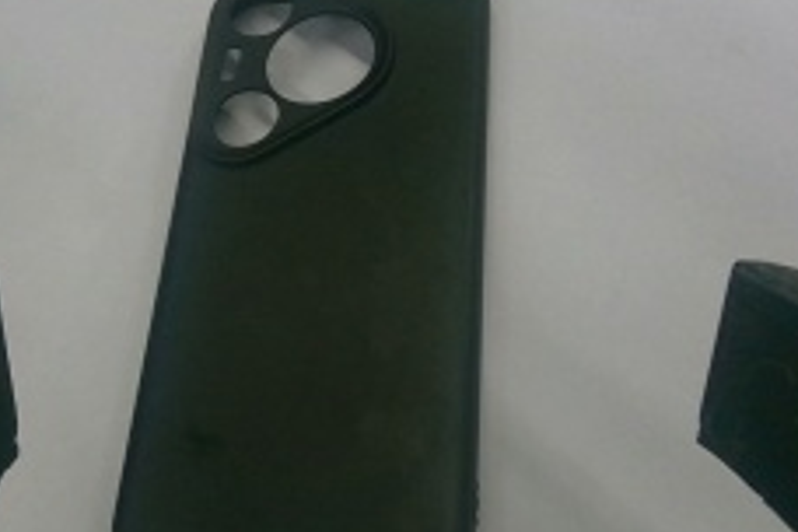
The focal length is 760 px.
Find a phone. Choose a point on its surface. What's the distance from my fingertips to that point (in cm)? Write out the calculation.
Where the fingertips would meet: at (363, 355), depth ≈ 11.2 cm
Phone: at (306, 288), depth ≈ 17.6 cm
Ahead = object depth - fingertip depth = 17.6 - 11.2 = 6.4 cm
Right of the fingertips ≈ -0.8 cm
Down from the fingertips ≈ -1.2 cm
Straight-line distance = sqrt(ahead^2 + right^2 + down^2) = sqrt(6.4^2 + (-0.8)^2 + (-1.2)^2) = 6.6 cm
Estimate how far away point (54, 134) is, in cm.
22.7
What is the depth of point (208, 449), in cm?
16.7
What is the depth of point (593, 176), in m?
0.180
